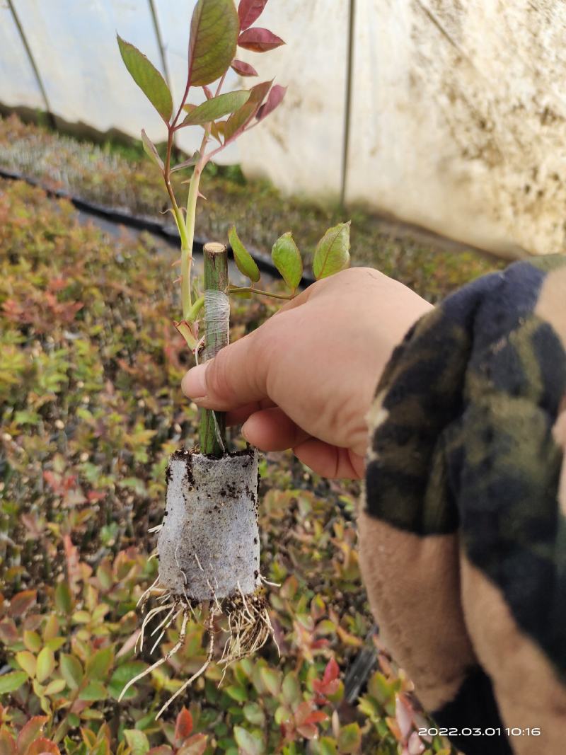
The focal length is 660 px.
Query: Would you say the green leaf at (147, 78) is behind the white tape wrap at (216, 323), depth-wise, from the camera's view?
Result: no
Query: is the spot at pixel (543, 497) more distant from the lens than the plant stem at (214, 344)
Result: no
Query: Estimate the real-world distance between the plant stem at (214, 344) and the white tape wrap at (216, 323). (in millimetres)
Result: My estimate is 10 mm.
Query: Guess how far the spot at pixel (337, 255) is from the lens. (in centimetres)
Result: Close to 23 cm.
